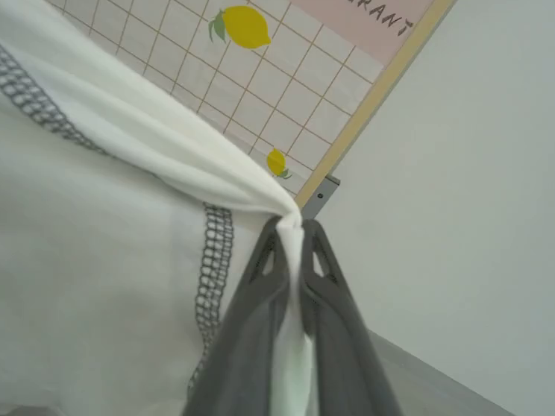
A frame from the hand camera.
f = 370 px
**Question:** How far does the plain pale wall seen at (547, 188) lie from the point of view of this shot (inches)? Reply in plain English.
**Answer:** Approximately 26.7 inches.

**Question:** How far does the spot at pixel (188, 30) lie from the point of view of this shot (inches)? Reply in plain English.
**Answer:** Approximately 19.7 inches.

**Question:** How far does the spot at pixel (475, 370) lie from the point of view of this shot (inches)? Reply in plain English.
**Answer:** Approximately 35.8 inches.

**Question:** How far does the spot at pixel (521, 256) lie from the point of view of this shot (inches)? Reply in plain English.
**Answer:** Approximately 29.5 inches.

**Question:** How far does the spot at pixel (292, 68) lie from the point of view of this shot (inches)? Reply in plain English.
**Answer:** Approximately 19.6 inches.

